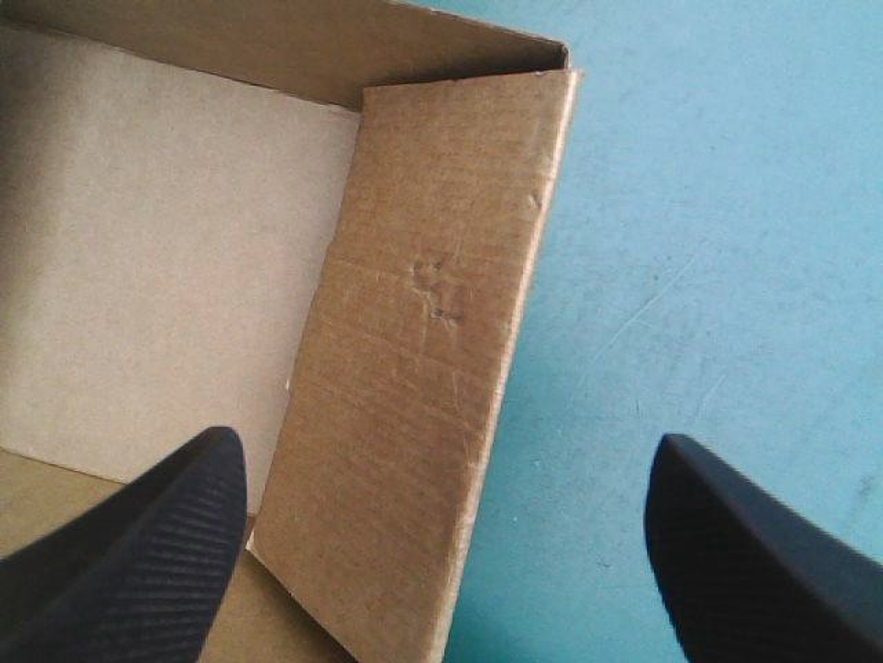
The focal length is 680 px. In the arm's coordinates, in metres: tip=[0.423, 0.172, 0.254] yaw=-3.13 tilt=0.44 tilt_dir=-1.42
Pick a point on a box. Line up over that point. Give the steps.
Box: at (250, 187)
Going straight down, the gripper lands at: (466, 405)
Error right in the picture ~ -0.092 m
Error up in the picture ~ 0.090 m
Picture right, in the arm's axes = (cos(yaw), sin(yaw)) = (cos(-3.13), sin(-3.13)) = (-1.000, -0.012)
Picture up, in the arm's axes = (-sin(yaw), cos(yaw)) = (0.012, -1.000)
Move = error right * picture right + error up * picture up = -0.092 * (-1.000, -0.012) + 0.090 * (0.012, -1.000) = (0.093, -0.089) m
Goal = tip + move = (0.423, 0.172) + (0.093, -0.089) = (0.516, 0.083) m
Distance to move = sqrt(0.093**2 + (-0.089)**2) = 0.129 m
Lined up before the move (within 0.02 m)? 0.129 >= 0.02, so no
